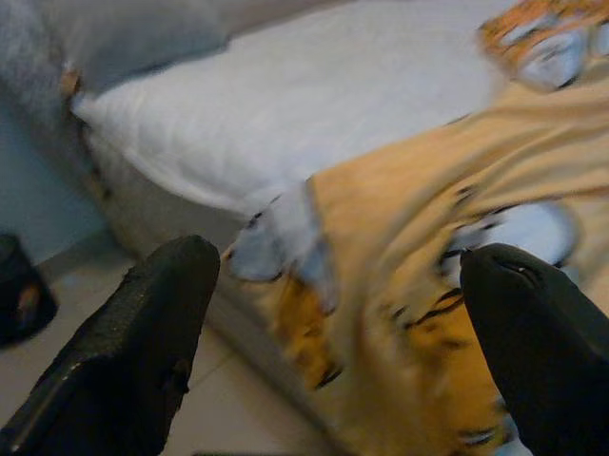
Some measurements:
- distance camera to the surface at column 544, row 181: 0.348 meters.
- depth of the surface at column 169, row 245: 0.090 meters.
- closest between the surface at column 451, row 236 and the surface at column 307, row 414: The surface at column 451, row 236.
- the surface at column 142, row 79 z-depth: 0.957 meters.
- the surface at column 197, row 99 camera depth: 0.784 meters.
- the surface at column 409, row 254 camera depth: 0.379 meters.
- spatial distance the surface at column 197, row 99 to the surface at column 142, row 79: 0.276 meters.
